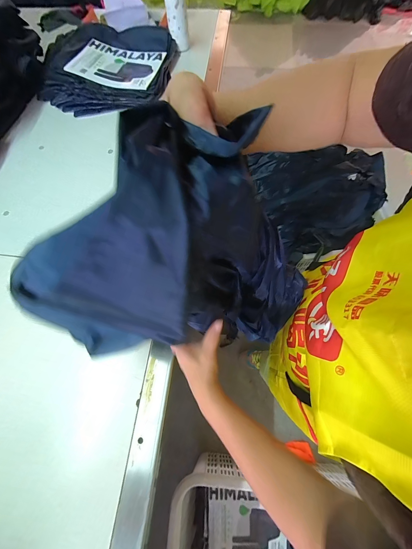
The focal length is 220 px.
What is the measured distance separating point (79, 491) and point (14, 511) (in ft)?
0.315

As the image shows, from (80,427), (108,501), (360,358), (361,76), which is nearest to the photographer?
(360,358)

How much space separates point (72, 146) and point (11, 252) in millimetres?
368

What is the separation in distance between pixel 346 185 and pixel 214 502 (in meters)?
1.375

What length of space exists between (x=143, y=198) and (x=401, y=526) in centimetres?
26.5

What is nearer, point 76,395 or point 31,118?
point 76,395

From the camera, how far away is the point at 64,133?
2.274 feet

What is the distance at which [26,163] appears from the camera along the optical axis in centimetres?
64.9

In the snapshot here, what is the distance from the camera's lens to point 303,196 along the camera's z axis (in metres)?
0.986

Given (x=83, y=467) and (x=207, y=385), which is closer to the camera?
(x=207, y=385)

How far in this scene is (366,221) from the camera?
1.064 m

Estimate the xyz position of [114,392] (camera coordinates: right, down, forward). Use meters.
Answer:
(-0.215, 0.279, 0.520)

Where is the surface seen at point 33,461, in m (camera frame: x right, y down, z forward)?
(-0.317, 0.344, 0.406)

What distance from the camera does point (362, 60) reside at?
0.239m

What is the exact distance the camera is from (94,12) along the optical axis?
871 mm

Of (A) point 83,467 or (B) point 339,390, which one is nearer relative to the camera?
(B) point 339,390

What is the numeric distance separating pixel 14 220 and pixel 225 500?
114.6 cm

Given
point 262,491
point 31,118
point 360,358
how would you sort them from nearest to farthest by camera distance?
1. point 360,358
2. point 262,491
3. point 31,118

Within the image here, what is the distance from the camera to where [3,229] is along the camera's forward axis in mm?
573

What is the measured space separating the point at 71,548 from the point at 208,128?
606 millimetres

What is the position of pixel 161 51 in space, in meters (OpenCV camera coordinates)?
(-0.158, -0.782, 0.777)

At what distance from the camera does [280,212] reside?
3.389 ft

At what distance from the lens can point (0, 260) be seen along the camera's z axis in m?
0.538
